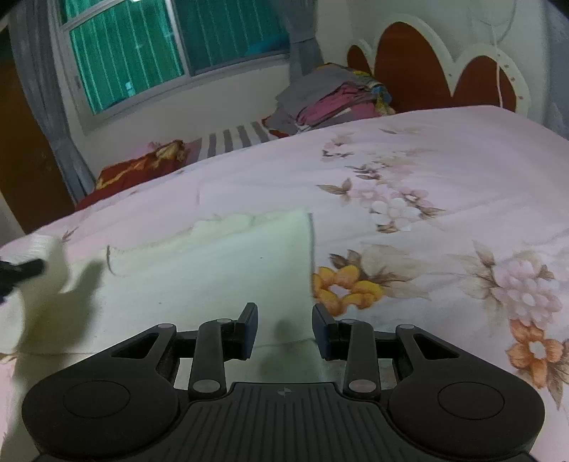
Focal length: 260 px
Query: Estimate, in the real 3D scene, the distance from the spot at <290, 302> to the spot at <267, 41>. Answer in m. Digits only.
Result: 1.954
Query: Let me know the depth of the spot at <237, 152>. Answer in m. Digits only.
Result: 0.480
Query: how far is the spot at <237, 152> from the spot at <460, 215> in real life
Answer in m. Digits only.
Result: 0.399
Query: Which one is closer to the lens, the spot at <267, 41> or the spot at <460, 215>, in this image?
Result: spot at <460, 215>
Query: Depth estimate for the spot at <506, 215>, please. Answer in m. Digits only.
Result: 0.226
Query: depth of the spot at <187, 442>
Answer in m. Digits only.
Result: 0.037
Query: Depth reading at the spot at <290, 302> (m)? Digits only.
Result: 0.205
